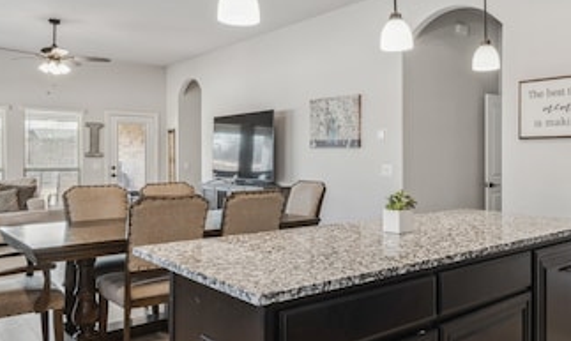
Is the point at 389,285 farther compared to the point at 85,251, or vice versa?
the point at 85,251

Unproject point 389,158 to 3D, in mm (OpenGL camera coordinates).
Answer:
(1062, 119, -5414)

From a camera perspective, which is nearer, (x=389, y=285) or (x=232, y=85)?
(x=389, y=285)

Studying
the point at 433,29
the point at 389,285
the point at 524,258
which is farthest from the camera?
the point at 433,29

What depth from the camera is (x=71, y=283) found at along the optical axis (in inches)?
146

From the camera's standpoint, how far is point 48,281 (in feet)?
10.4

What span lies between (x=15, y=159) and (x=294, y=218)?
6.17m

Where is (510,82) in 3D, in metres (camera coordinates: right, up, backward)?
(1.84, 0.72, -4.35)

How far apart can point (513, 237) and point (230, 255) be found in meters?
1.16

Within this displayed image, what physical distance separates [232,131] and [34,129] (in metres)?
3.66

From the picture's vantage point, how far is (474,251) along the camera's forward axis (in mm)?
1879

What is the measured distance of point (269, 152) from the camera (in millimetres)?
6913

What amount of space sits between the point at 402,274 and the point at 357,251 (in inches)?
9.8

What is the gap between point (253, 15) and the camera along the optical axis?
2.42 m

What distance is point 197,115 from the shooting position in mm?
10223

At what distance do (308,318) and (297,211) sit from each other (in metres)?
3.42

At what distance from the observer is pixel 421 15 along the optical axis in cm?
514

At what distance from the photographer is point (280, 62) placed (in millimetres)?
7009

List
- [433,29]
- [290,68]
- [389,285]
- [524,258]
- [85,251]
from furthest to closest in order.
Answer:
[290,68] → [433,29] → [85,251] → [524,258] → [389,285]

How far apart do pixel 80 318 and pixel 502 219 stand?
253 centimetres

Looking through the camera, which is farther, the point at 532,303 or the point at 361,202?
the point at 361,202

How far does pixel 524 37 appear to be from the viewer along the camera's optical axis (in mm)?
4253

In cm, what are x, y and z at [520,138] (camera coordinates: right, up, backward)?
(191, 26, -428)
